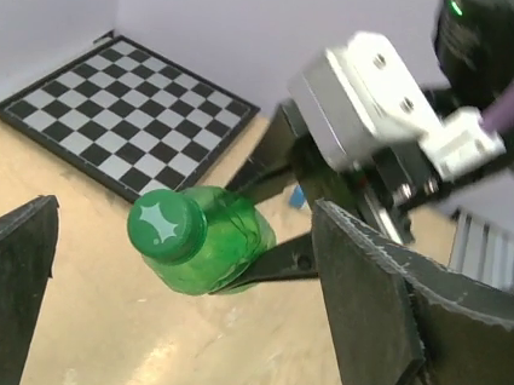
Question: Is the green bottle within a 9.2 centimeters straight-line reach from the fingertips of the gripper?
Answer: yes

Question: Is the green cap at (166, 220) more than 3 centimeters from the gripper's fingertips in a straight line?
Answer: yes

